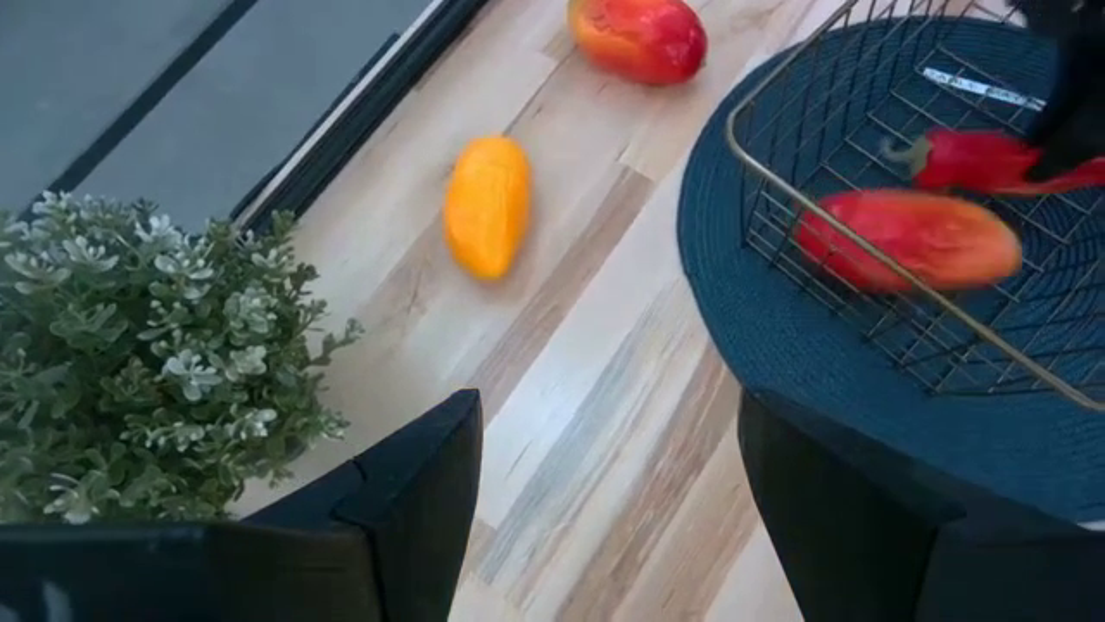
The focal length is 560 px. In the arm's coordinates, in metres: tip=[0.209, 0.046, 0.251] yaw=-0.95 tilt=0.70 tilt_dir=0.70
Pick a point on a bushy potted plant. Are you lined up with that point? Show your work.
Bushy potted plant: pixel (163, 363)
Spot straight below the gripper: (603, 489)
Offset right in the picture ≈ -0.182 m
Offset up in the picture ≈ 0.041 m
Picture right, in the arm's axes = (cos(yaw), sin(yaw)) = (cos(-0.95), sin(-0.95)) = (0.582, -0.813)
Picture up, in the arm's axes = (-sin(yaw), cos(yaw)) = (0.813, 0.582)
Move = offset right × picture right + offset up × picture up = -0.182 × (0.582, -0.813) + 0.041 × (0.813, 0.582) = (-0.073, 0.172) m
Target = tip + move = (0.209, 0.046) + (-0.073, 0.172) = (0.136, 0.218) m
Length of the move = √((-0.073)² + 0.172²) = 0.187 m
Lined up (within 0.02 m)? 0.187 ≥ 0.02, so no
